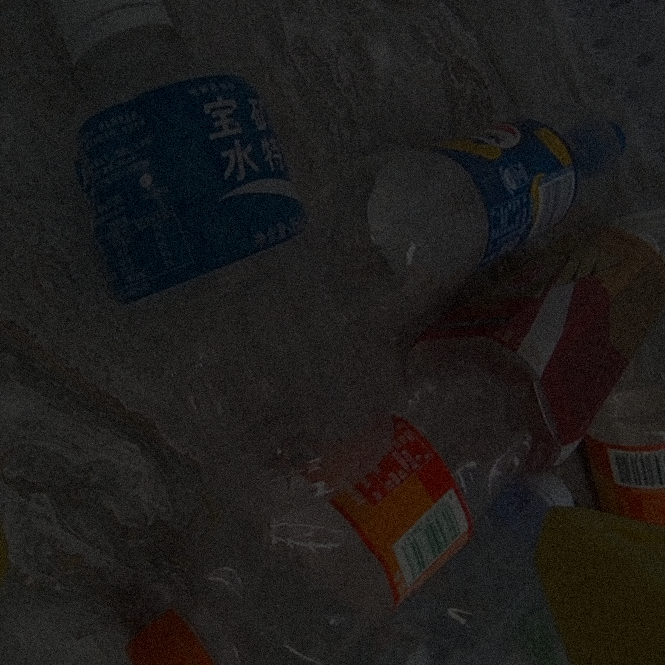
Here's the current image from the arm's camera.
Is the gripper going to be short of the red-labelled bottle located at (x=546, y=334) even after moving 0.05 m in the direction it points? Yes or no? Yes
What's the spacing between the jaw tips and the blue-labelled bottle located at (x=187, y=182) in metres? 0.086 m.
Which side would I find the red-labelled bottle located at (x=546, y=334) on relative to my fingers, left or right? Easy: right.
